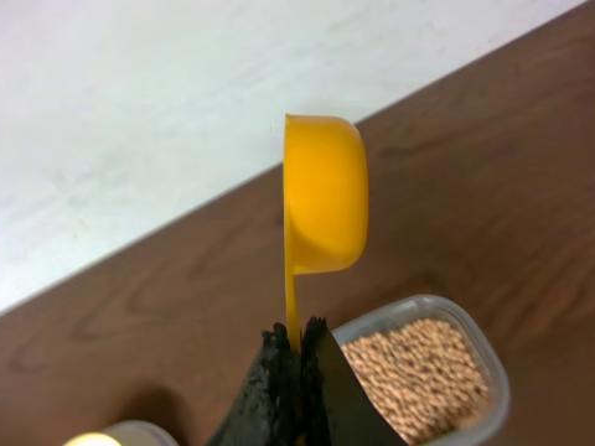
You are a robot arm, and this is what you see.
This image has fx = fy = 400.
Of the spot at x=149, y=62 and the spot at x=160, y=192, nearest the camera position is the spot at x=149, y=62.
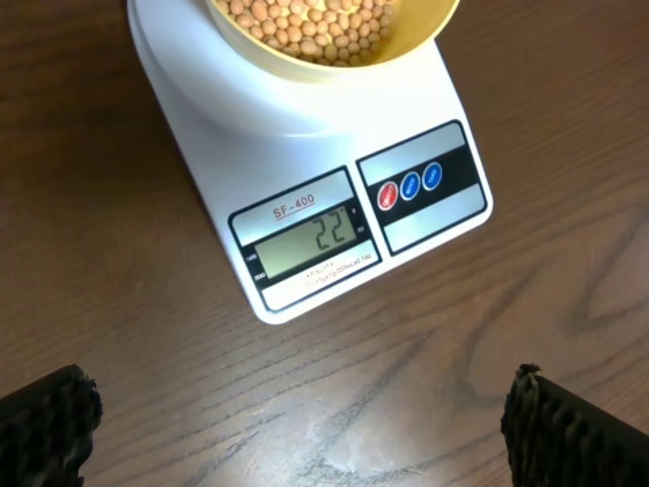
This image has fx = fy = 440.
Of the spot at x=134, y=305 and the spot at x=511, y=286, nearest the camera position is the spot at x=134, y=305.
